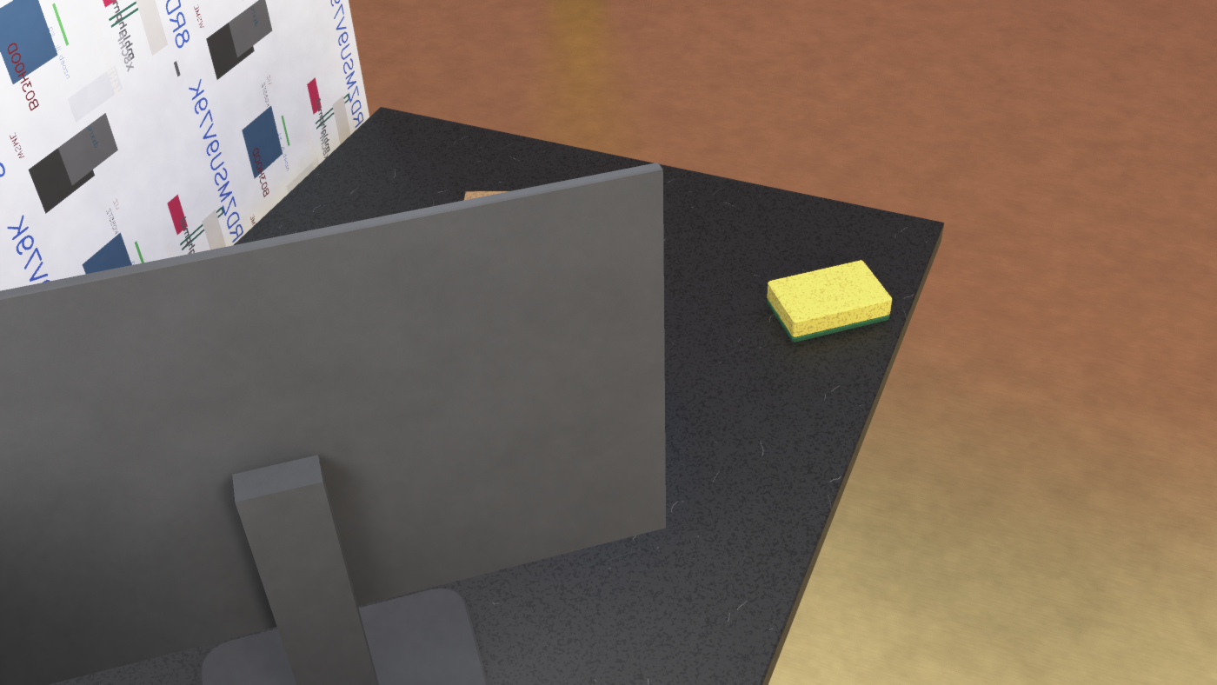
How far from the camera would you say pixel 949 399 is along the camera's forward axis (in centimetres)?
216.6

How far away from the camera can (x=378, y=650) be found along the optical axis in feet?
3.40

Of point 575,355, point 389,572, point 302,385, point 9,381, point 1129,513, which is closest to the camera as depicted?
point 9,381

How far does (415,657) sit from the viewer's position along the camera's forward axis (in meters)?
1.03

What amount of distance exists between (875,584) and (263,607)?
3.851 feet

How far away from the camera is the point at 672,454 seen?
1.21 meters

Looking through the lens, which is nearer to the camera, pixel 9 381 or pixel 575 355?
pixel 9 381

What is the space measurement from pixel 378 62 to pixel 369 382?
2.47m

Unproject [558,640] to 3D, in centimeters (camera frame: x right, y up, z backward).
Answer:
(-4.1, -24.5, -105.0)

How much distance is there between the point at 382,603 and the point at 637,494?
26.8cm

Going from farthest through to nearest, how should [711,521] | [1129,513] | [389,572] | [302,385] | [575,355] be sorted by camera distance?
1. [1129,513]
2. [711,521]
3. [389,572]
4. [575,355]
5. [302,385]

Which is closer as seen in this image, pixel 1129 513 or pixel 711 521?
pixel 711 521

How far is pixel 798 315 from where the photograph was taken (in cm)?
130.7

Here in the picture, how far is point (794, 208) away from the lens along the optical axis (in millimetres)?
1499

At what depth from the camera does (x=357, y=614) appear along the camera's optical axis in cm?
90.0

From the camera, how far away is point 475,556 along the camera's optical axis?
3.078 ft

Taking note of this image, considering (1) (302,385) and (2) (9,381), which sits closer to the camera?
(2) (9,381)

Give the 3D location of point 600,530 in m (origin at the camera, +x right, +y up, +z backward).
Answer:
(-0.006, -0.142, -0.961)

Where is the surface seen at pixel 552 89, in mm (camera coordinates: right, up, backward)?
(-132, 596, -3001)

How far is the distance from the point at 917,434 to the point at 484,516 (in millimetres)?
1335

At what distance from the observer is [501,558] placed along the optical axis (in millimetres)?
948

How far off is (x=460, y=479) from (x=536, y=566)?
9.86 inches

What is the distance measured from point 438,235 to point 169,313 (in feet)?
0.52
